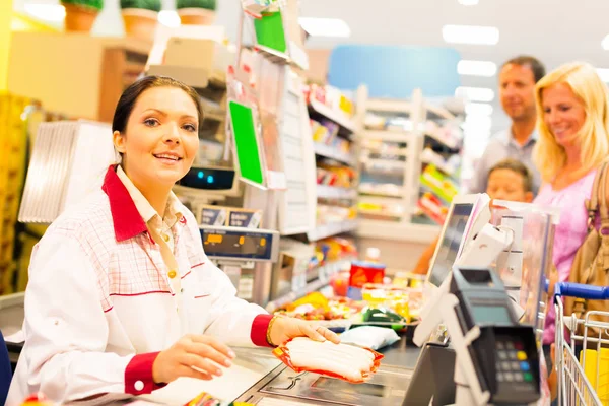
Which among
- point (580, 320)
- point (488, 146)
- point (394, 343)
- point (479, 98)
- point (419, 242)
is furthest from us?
point (479, 98)

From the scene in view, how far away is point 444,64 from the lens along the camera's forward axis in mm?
10125

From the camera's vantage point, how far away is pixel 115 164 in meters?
1.84

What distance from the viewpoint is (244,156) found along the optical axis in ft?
9.21

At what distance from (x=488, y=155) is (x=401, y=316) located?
2.13 m

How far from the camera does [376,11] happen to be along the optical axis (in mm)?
9805

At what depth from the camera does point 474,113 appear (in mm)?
19234

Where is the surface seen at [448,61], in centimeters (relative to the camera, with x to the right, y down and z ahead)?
(230, -226, 1012)

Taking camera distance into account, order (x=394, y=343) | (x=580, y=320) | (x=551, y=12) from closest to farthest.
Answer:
1. (x=580, y=320)
2. (x=394, y=343)
3. (x=551, y=12)

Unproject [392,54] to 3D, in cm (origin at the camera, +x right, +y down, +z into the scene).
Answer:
(142, -241, 1025)

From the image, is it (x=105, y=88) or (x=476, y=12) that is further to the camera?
(x=476, y=12)

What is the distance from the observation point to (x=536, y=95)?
10.3ft

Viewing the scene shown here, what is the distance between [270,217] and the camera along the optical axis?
303 centimetres

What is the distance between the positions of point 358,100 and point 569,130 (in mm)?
3637

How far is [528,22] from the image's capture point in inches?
384

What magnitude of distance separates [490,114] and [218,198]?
1761 cm

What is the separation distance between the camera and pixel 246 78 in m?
2.91

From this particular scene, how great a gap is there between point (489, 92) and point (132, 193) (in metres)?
15.5

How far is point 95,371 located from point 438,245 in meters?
1.00

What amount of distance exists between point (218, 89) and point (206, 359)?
2.28 metres

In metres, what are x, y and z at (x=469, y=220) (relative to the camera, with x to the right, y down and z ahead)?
(0.41, 0.04, 1.56)

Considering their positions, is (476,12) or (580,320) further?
(476,12)

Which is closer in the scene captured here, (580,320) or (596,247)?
(580,320)
